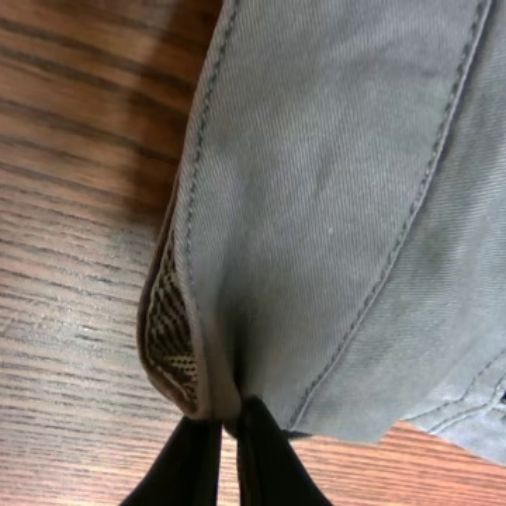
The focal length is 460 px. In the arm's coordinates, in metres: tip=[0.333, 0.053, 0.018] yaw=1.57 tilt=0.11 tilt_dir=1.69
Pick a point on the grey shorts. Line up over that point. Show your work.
Grey shorts: at (385, 211)
Where the gripper would land: (216, 333)
Offset right in the picture: about 0.041 m
Offset up in the picture: about 0.034 m
Picture right, in the arm's axes = (cos(yaw), sin(yaw)) = (cos(1.57), sin(1.57)) = (0.001, 1.000)
Picture up, in the arm's axes = (-sin(yaw), cos(yaw)) = (-1.000, 0.001)
Move = offset right * picture right + offset up * picture up = 0.041 * (0.001, 1.000) + 0.034 * (-1.000, 0.001) = (-0.034, 0.041) m
New position = tip + move = (0.333, 0.053) + (-0.034, 0.041) = (0.299, 0.094) m
Distance to move = sqrt((-0.034)^2 + 0.041^2) = 0.053 m
Lined up before moving (within 0.02 m)? 0.053 >= 0.02, so no
